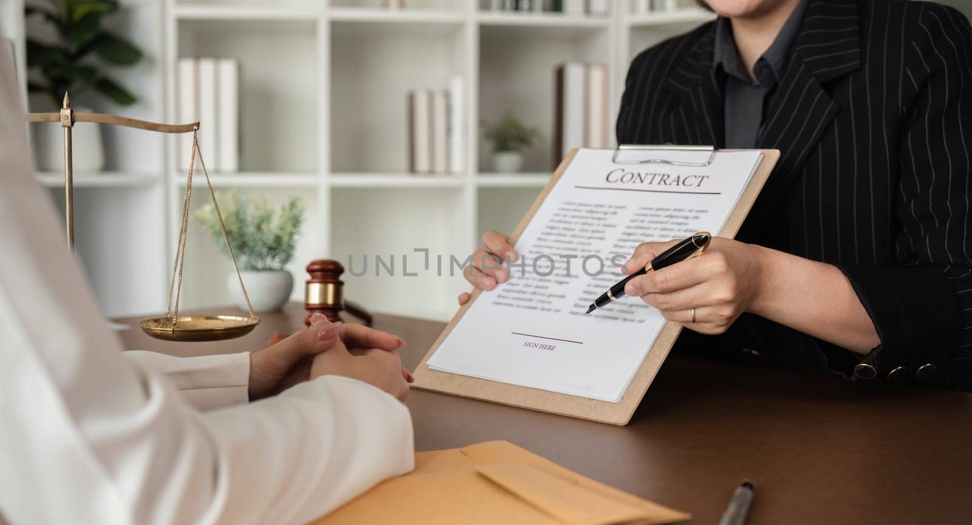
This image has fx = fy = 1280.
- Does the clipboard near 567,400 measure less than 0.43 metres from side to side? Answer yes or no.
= Yes
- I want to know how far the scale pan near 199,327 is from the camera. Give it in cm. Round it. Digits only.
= 119
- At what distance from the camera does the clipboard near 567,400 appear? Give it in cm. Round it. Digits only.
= 107
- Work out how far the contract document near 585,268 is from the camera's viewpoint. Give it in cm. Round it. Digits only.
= 118
